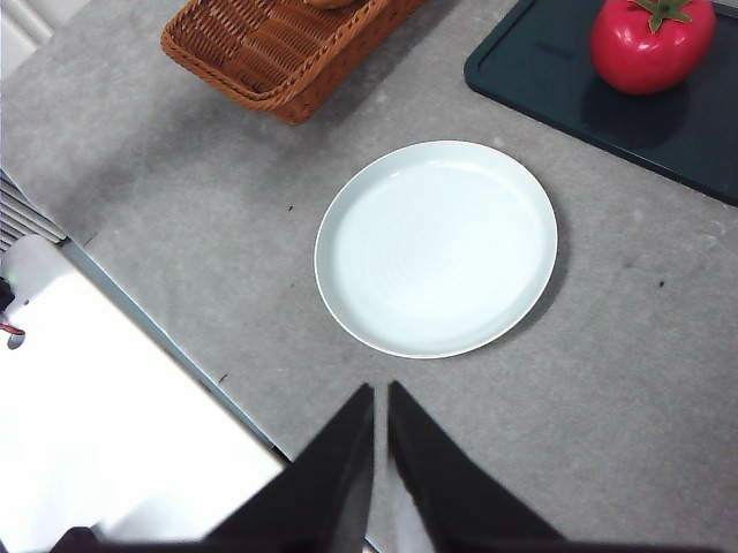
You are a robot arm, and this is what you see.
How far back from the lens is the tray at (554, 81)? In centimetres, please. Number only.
44.3

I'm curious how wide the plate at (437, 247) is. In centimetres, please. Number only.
18.5

